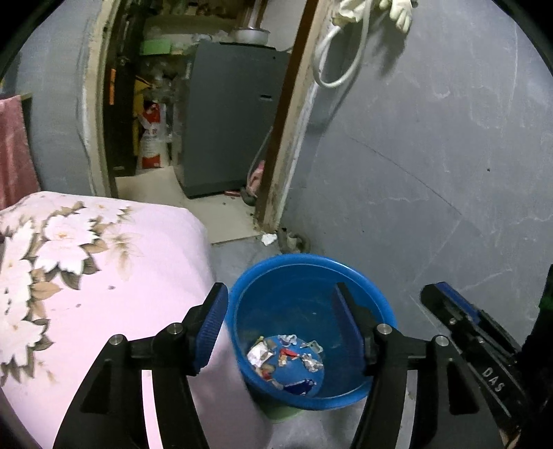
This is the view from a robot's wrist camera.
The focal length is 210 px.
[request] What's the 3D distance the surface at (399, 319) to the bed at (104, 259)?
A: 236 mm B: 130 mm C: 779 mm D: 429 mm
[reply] C
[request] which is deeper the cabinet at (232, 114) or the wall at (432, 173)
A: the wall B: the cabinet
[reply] B
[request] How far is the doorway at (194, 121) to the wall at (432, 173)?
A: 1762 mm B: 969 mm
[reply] B
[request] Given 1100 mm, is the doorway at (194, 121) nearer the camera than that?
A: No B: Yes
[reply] B
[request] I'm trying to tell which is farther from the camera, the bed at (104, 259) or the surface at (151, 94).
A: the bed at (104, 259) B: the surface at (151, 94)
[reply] B
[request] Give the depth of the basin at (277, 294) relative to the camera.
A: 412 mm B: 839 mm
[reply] A
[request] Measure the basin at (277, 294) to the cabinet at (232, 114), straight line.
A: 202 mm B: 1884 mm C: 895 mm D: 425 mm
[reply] C
